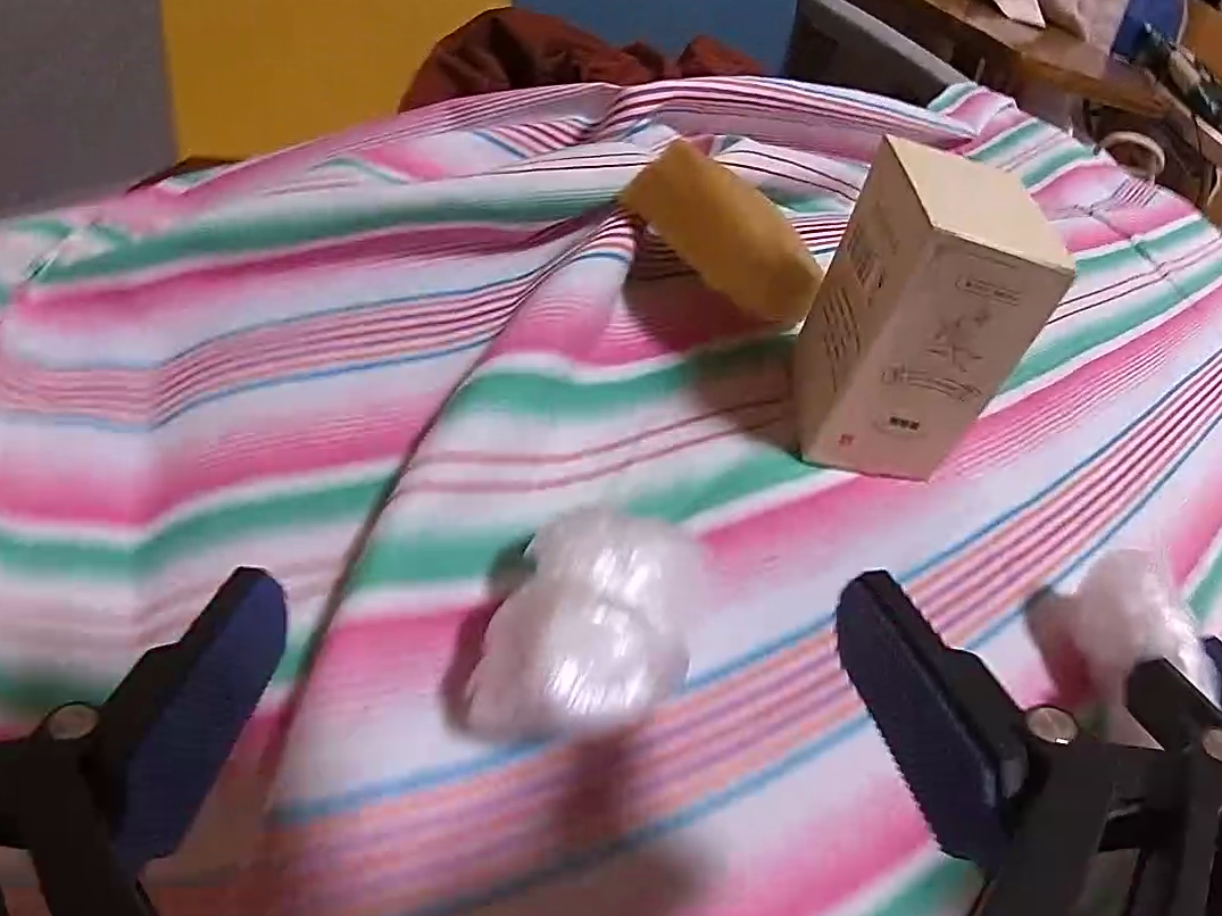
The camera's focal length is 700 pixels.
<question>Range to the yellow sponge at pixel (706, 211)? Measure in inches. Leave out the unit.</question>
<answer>9.0</answer>
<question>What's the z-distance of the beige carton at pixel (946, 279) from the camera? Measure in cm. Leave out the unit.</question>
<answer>15.7</answer>
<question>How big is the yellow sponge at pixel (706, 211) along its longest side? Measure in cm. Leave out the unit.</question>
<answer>7.4</answer>
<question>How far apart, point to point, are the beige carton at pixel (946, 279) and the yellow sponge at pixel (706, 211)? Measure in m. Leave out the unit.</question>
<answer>0.092</answer>
